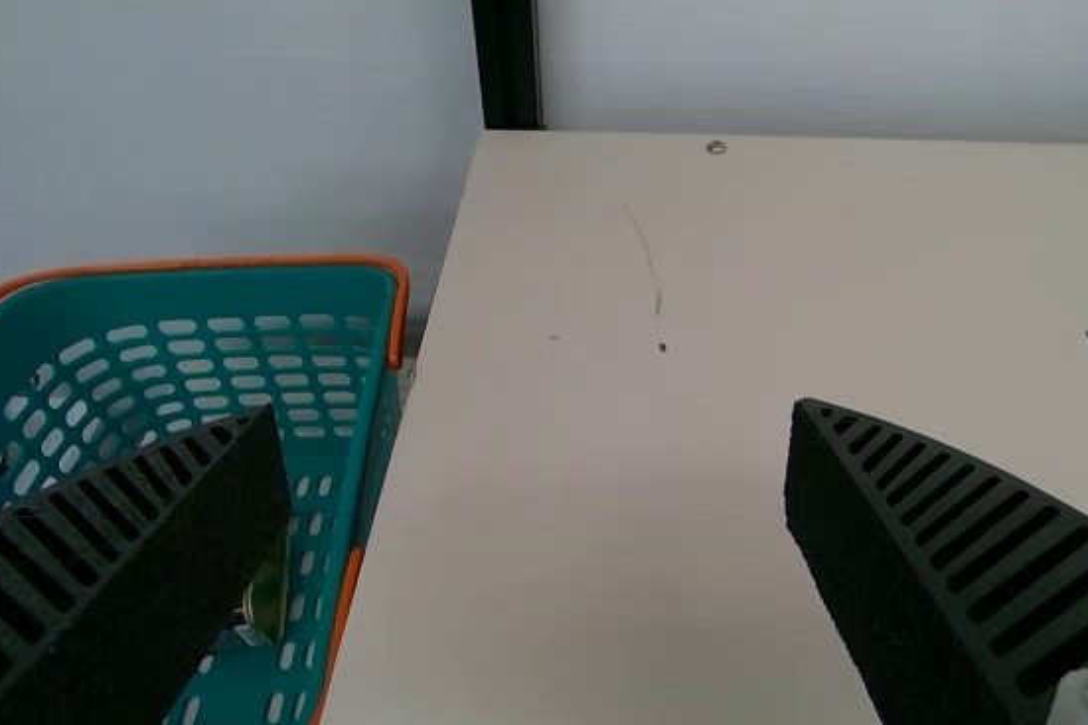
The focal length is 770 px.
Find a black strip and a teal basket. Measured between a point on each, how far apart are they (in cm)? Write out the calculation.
Black strip: pixel (504, 74), depth ≈ 53.7 cm
Teal basket: pixel (83, 366), depth ≈ 54.3 cm
Offset in the image plane ≈ 36.3 cm
Depth offset = 54.3 − 53.7 = 0.6 cm
Straight-line distance = √(offset in the image plane² + depth offset²) = √(36.3² + 0.6²) = 36.3 cm
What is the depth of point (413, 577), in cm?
32.2
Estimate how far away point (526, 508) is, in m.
0.345
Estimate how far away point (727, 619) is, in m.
0.310
